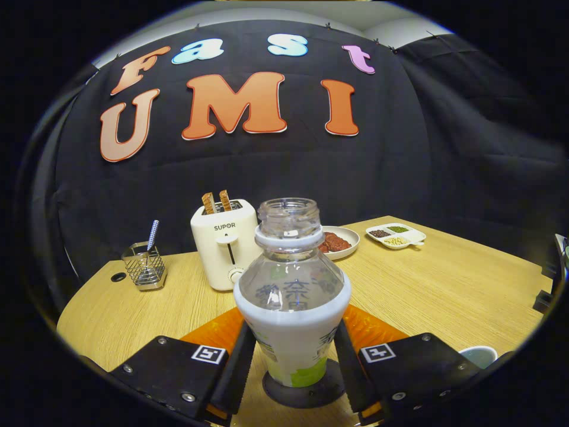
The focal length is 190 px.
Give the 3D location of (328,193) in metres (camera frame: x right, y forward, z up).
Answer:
(0.158, 0.683, 0.083)

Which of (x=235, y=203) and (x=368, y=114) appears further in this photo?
(x=368, y=114)

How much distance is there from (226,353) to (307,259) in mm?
70

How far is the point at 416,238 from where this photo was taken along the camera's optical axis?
43.4 cm

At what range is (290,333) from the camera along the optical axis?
0.246 feet

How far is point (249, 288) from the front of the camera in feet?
0.289

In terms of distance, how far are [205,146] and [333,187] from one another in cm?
46.7

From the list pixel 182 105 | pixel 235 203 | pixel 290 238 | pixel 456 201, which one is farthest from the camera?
pixel 456 201

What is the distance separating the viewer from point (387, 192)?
2.542 ft

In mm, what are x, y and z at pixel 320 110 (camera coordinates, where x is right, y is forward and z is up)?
(125, 610, 433)

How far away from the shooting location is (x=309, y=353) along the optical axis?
0.089 metres

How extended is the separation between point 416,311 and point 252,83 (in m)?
0.813

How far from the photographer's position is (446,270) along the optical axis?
28.5cm

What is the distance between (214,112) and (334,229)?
55.8 centimetres

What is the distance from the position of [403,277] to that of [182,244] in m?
0.619

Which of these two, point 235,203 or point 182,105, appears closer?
point 235,203

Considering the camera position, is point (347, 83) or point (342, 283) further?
point (347, 83)

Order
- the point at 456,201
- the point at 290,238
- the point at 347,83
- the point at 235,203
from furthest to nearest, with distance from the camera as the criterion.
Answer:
1. the point at 456,201
2. the point at 347,83
3. the point at 235,203
4. the point at 290,238

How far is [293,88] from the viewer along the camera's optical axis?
563 mm

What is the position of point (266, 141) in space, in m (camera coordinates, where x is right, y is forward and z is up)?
(-0.060, 0.581, 0.264)

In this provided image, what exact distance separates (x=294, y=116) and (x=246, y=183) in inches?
12.32

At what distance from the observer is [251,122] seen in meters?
0.551

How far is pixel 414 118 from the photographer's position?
75.4 cm
